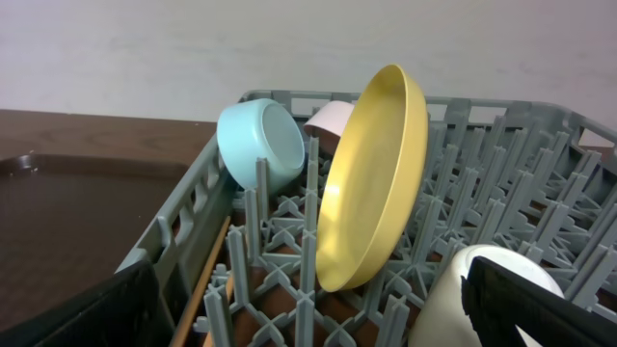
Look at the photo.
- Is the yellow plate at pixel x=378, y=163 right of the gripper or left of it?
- right
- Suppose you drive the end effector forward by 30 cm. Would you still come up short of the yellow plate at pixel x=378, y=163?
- no
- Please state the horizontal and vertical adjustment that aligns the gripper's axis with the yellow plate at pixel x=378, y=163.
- right: 6.5 cm, down: 4.0 cm
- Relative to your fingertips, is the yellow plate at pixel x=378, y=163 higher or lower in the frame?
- higher
